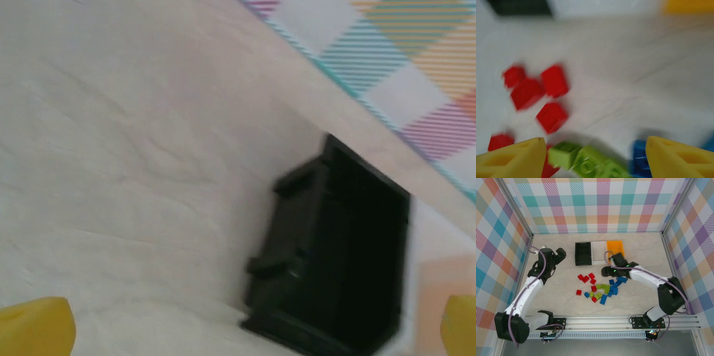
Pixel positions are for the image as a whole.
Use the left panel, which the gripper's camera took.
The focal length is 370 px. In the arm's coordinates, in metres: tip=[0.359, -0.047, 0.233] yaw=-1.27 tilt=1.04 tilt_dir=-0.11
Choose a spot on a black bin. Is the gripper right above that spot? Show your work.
Black bin: pixel (335, 251)
Going straight down, the gripper lands at: (82, 342)
Offset right in the image ≈ 0.233 m
Offset up in the image ≈ 0.093 m
Image right, in the arm's axes = (cos(yaw), sin(yaw)) = (cos(-1.27), sin(-1.27)) = (0.296, -0.955)
Image up, in the arm's axes = (-sin(yaw), cos(yaw)) = (0.955, 0.296)
Move = offset right × image right + offset up × image up = 0.233 × (0.296, -0.955) + 0.093 × (0.955, 0.296) = (0.158, -0.195) m
New position = tip + move = (0.359, -0.047) + (0.158, -0.195) = (0.517, -0.242) m
Length of the move = √(0.158² + (-0.195)²) = 0.251 m
Lined up (within 0.02 m)? 0.251 ≥ 0.02, so no
